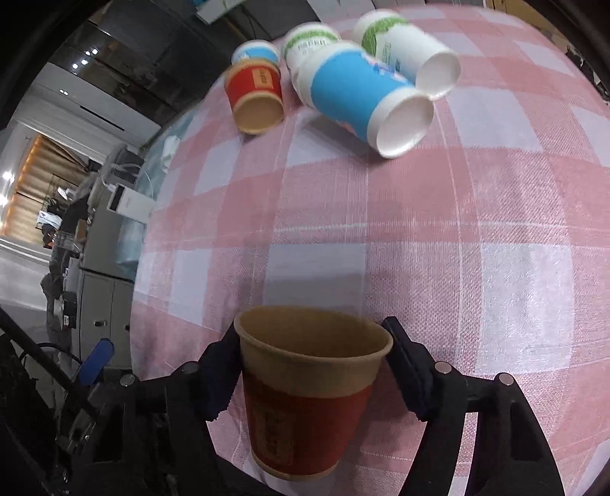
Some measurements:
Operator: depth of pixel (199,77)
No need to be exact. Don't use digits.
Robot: One hundred twenty-one centimetres
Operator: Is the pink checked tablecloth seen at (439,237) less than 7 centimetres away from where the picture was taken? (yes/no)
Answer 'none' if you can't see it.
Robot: No
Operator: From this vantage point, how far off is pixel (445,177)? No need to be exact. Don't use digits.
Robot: Thirteen centimetres
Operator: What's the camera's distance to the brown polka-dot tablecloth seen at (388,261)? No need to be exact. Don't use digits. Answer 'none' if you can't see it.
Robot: none
